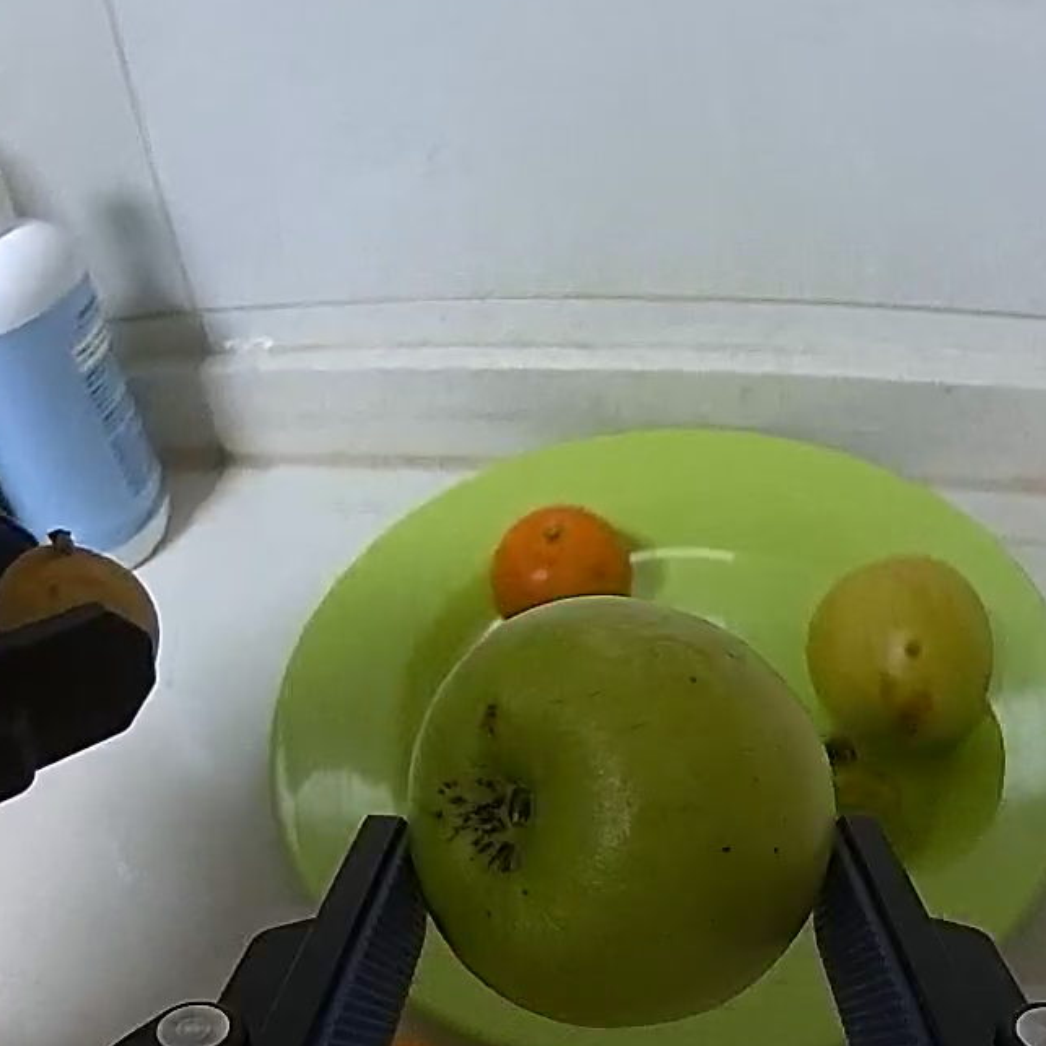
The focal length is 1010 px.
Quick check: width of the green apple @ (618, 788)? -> Approximately 1.8 inches.
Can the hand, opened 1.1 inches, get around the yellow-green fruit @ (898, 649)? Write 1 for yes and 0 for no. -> 0
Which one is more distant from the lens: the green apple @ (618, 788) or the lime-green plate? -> The lime-green plate.
